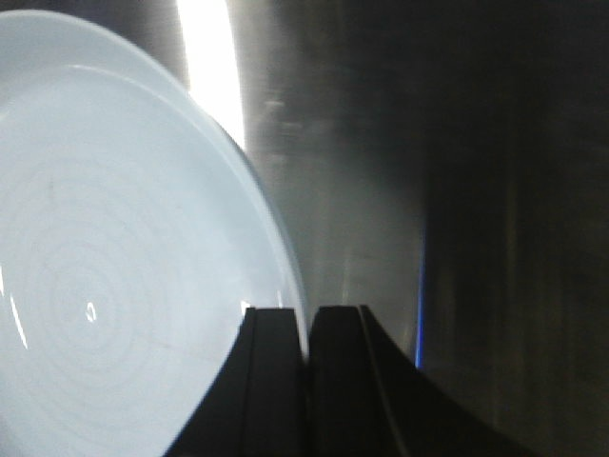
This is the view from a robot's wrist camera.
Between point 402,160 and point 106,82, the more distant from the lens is point 402,160.
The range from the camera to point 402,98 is 24 cm.
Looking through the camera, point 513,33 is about 23 cm away.
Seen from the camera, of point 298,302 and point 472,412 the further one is point 472,412.
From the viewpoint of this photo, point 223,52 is 28 cm away.
